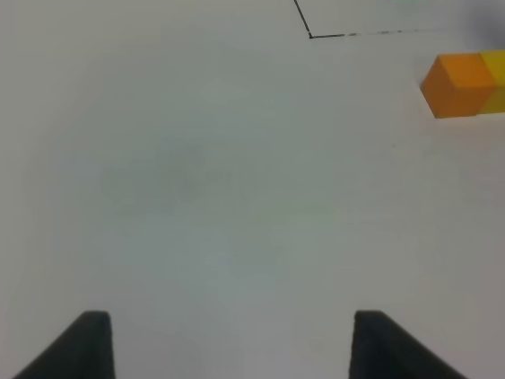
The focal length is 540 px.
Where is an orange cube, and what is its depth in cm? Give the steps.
Position in the image: (457, 85)
Endpoints: (422, 85), (497, 85)
Span in pixels = 497 - 422 = 75 px
True span ~ 6.3 cm
Depth = focal length * true span / span in pixels = 540 * 6.3 / 75 = 45.4 cm
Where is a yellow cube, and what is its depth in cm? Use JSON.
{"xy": [493, 58], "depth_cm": 46.7}
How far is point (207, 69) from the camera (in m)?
0.499
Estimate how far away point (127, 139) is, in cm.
44.7
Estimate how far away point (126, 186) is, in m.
0.421
